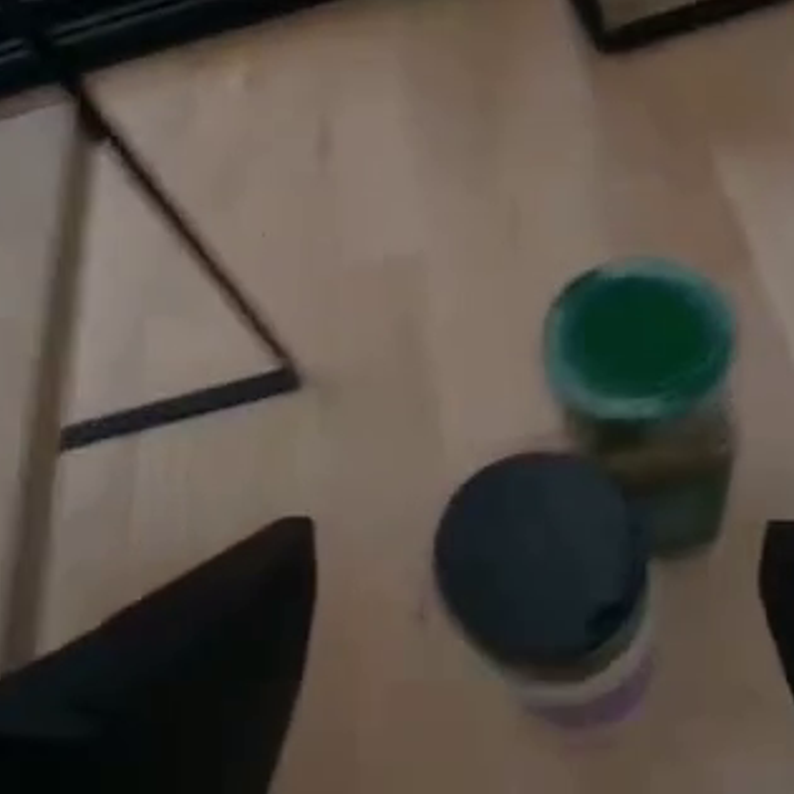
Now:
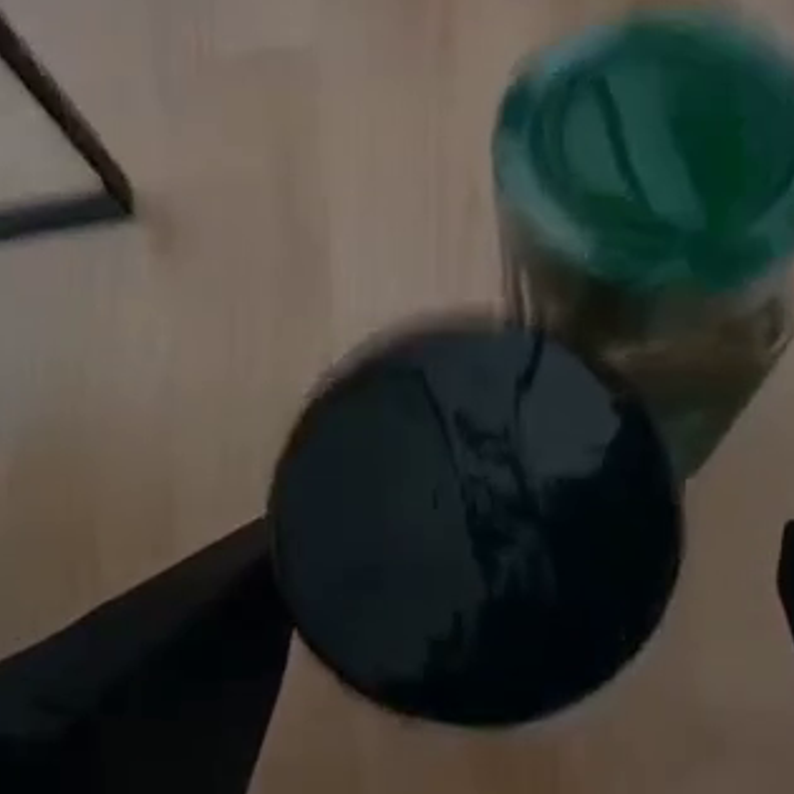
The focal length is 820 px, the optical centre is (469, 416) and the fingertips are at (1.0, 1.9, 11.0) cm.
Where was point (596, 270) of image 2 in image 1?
[601, 415]
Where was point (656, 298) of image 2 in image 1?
[647, 425]
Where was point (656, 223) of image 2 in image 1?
[633, 383]
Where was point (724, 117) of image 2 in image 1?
[674, 324]
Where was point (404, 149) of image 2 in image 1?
[492, 320]
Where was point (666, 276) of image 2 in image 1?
[649, 413]
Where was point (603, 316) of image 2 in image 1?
[618, 437]
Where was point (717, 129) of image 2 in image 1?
[671, 331]
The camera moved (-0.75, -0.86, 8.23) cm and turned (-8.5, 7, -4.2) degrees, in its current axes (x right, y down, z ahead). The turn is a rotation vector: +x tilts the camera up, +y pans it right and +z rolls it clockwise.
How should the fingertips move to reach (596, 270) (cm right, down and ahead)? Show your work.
Match in image 1: (601, 415)
Lens distortion: small
With the camera's turn undone = (601, 415) rotated by (8.5, -7, 4.2) degrees = (505, 299)
Disparity in x = 505 - 596 = -91 px
Pixels from centre = 505 - 469 = 36 px
Depth = (focal length * move right - pixels from centre * move ahead) / disparity = (820 * (-0.75) - 36 * 8.23) / (-91) = (-615 - 296.28) / (-91) = -911.28 / (-91) = 10.0 cm
Right of the camera = (x - centre x) * depth / focal length = (596 - 469) * 10.0 / 820 = 1.5 cm
Down from the camera = (y - centre y) * depth / focal length = (270 - 416) * 10.0 / 820 = -1.8 cm
Offset = (right, down, depth) - fingertips = (1.5, -1.8, 10.0) - (1.0, 1.9, 11.0) = (0.5, -3.7, -1.0) cm
Would the fingertips close on that exact spot? no
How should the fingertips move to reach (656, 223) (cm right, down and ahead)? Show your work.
Match in image 1: (633, 383)
Lens distortion: small
With the camera's turn undone = (633, 383) rotated by (8.5, -7, 4.2) degrees = (539, 270)
Disparity in x = 539 - 656 = -117 px
Pixels from centre = 539 - 469 = 70 px
Depth = (focal length * move right - pixels from centre * move ahead) / disparity = (820 * (-0.75) - 70 * 8.23) / (-117) = (-615 - 576.1) / (-117) = -1191.1 / (-117) = 10.2 cm
Right of the camera = (x - centre x) * depth / focal length = (656 - 469) * 10.2 / 820 = 2.3 cm
Down from the camera = (y - centre y) * depth / focal length = (223 - 416) * 10.2 / 820 = -2.4 cm
Offset = (right, down, depth) - fingertips = (2.3, -2.4, 10.2) - (1.0, 1.9, 11.0) = (1.3, -4.3, -0.8) cm
Would the fingertips close on that exact spot? no
